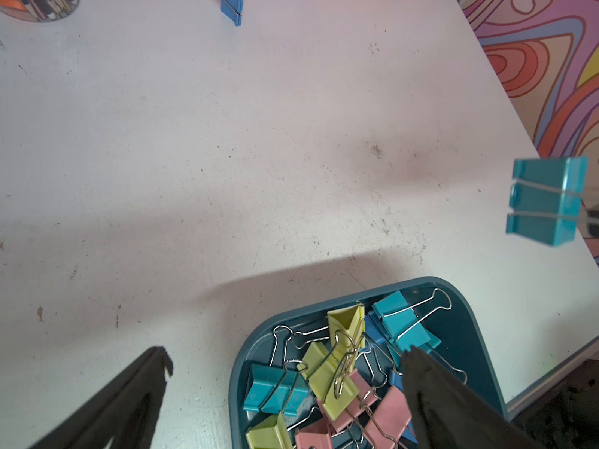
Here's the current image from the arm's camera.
**Question:** To hide the blue clip located at (x=547, y=191), which half of the photo should you cover, the left or right?
**Answer:** right

**Question:** Horizontally in the camera view, the space between the blue clip located at (x=547, y=191) and the pink clip located at (x=389, y=421) lies on which side of the pink clip located at (x=389, y=421), left or right?
**Answer:** right

